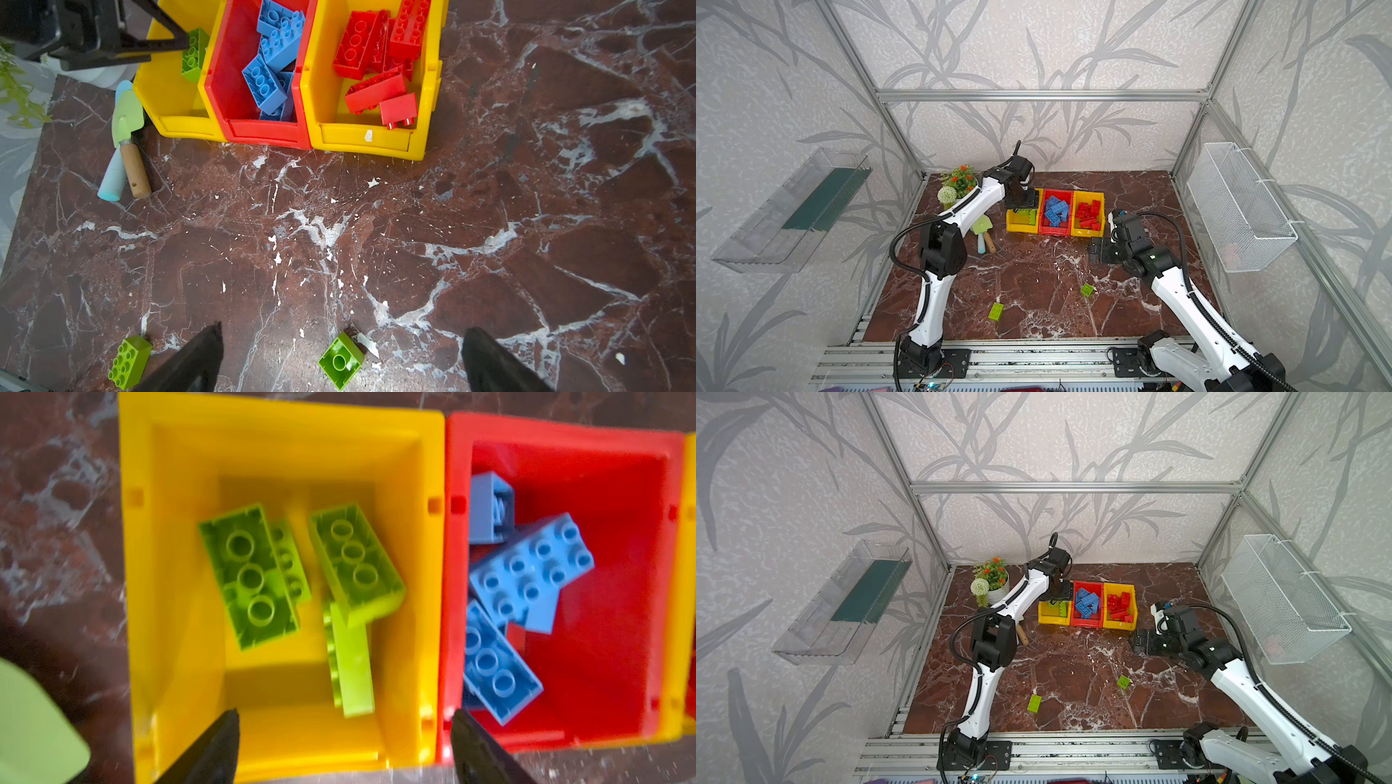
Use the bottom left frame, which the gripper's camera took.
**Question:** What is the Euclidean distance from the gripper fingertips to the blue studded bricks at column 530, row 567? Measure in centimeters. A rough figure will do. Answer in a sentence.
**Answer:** The blue studded bricks at column 530, row 567 is located 13cm from the end effector's fingertips.

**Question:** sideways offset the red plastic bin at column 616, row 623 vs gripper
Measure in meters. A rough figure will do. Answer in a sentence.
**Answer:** To be in line with the red plastic bin at column 616, row 623, the fingertips should slide 0.15m right.

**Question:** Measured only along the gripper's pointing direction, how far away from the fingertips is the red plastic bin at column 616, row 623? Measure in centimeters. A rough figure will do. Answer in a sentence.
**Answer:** Looking down the gripper's axis, the fingertips are behind the red plastic bin at column 616, row 623 by 6cm.

